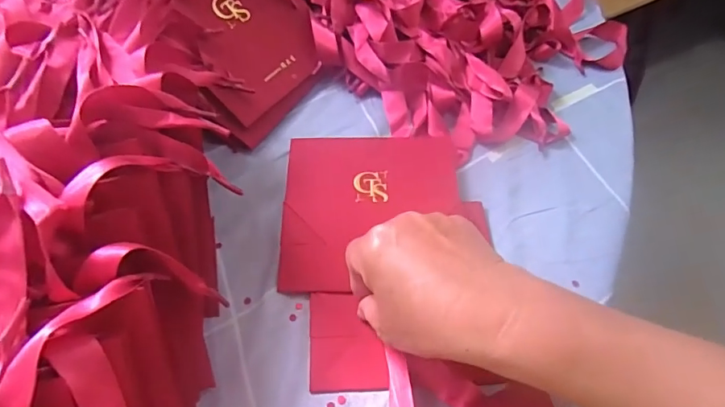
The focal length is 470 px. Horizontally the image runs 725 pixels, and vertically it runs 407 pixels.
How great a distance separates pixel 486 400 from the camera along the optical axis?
0.930 feet

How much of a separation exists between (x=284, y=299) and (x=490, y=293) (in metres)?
0.157

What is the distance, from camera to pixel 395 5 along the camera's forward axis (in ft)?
1.533

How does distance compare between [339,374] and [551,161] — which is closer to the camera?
[339,374]

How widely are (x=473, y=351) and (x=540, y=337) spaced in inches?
1.24

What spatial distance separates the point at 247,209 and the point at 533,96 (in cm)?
27.8

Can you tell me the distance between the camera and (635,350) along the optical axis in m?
0.215

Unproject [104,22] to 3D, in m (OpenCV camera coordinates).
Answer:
(-0.191, -0.134, 0.345)

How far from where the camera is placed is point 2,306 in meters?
0.219

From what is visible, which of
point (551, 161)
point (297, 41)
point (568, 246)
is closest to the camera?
point (568, 246)

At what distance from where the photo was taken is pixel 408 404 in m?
0.272

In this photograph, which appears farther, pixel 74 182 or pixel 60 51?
pixel 60 51

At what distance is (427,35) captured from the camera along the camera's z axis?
17.76 inches

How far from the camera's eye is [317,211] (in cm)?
36.1

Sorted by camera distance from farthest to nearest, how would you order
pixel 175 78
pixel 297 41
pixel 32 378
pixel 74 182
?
pixel 297 41
pixel 175 78
pixel 74 182
pixel 32 378

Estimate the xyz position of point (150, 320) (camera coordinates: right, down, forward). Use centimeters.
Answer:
(-11.0, 6.1, 24.1)

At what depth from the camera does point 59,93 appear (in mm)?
300

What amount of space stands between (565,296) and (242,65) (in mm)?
328

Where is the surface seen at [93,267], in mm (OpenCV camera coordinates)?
(-137, 33, 238)

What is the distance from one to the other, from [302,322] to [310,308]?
11 millimetres

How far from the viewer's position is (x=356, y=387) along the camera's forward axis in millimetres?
298

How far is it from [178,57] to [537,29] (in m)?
0.388

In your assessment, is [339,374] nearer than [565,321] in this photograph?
No
